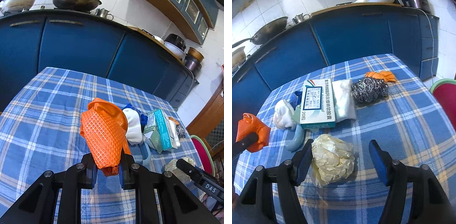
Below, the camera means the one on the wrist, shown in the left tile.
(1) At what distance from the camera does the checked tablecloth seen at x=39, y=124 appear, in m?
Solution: That's 0.159 meters.
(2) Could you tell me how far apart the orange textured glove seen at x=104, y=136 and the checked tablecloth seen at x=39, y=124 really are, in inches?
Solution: Somewhere around 5.7 inches.
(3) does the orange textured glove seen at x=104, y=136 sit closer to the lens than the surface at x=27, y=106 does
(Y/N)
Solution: Y
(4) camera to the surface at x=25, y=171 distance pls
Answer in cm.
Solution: It's roughly 9.4 centimeters from the lens.
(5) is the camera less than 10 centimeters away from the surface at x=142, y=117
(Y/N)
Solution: N
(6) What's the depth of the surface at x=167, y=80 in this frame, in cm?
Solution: It's roughly 81.2 centimeters from the lens.
